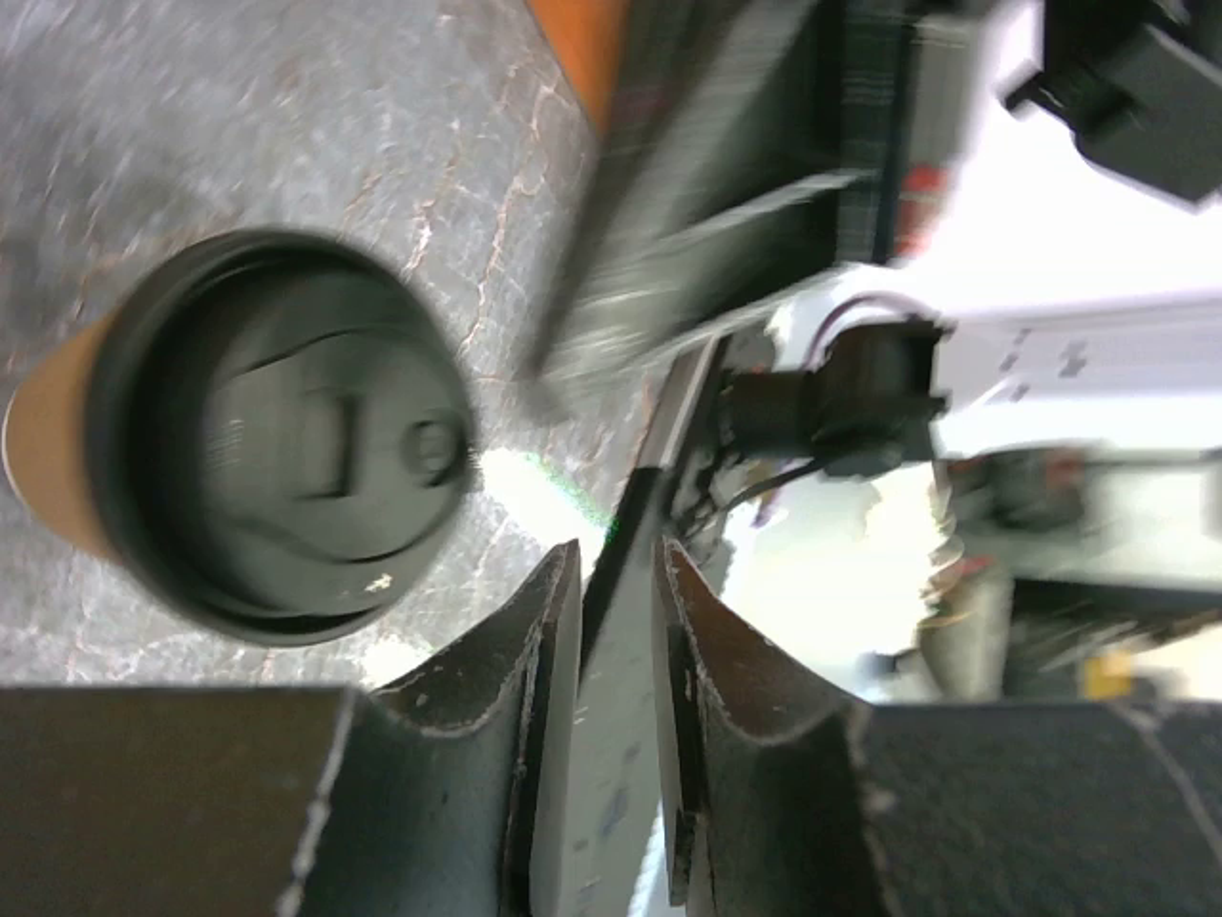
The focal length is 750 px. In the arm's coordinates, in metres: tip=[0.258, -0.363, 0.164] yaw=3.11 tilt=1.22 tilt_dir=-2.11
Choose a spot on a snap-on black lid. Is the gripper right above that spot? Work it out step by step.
Snap-on black lid: at (281, 425)
Going straight down, the gripper lands at: (446, 549)
Error right in the image ≈ -0.044 m
Error up in the image ≈ 0.026 m
Image right, in the arm's axes = (cos(yaw), sin(yaw)) = (cos(3.11), sin(3.11)) = (-1.000, 0.032)
Image up, in the arm's axes = (-sin(yaw), cos(yaw)) = (-0.032, -1.000)
Move = error right × image right + error up × image up = -0.044 × (-1.000, 0.032) + 0.026 × (-0.032, -1.000) = (0.043, -0.027) m
Goal = tip + move = (0.258, -0.363) + (0.043, -0.027) = (0.301, -0.390) m
Length of the move = √(0.043² + (-0.027)²) = 0.051 m
Lined up (within 0.02 m)? 0.051 ≥ 0.02, so no
